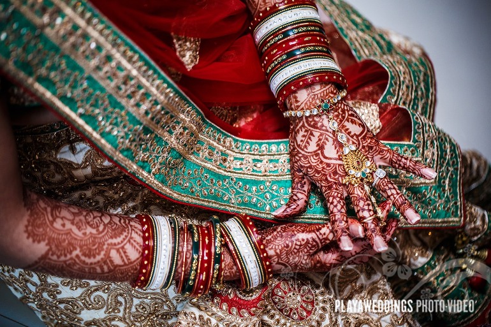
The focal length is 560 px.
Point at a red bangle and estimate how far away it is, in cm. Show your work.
Position in the image: (145, 252)
Edge pixels: (143, 288), (148, 215)
Apparent span = √((148 − 143)² + (288 − 215)²) = 73 px
True span ≈ 6.5 cm
Depth = focal length × true span / apparent span = 560 × 6.5 / 73 = 49.9 cm
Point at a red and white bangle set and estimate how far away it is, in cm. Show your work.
Position in the image: (201, 254)
Edge pixels: (142, 255), (267, 254)
Apparent span = √((267 − 142)² + (255 − 254)²) = 125 px
True span ≈ 11.5 cm
Depth = focal length × true span / apparent span = 560 × 11.5 / 125 = 51.5 cm
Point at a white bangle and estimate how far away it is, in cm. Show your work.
Position in the image: (161, 252)
Edge pixels: (158, 289), (164, 217)
Apparent span = √((164 − 158)² + (289 − 217)²) = 72 px
True span ≈ 6.5 cm
Depth = focal length × true span / apparent span = 560 × 6.5 / 72 = 50.6 cm
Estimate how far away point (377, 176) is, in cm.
54.3
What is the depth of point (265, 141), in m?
0.592
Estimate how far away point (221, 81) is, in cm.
58.3
